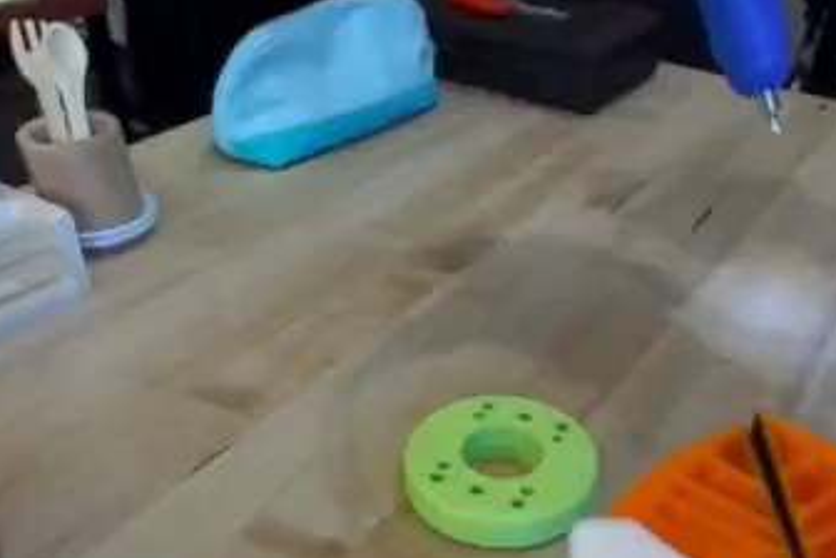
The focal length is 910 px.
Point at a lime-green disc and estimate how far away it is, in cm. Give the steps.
Location: (501, 454)
Edges: (404, 472), (595, 472)
Apparent span = 595 − 404 = 191 px
True span ≈ 8.5 cm
Distance from the camera = focal length × true span / apparent span = 910 × 8.5 / 191 = 40.5 cm
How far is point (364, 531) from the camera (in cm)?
39.3
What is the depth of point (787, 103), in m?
0.886
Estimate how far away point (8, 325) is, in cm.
49.3
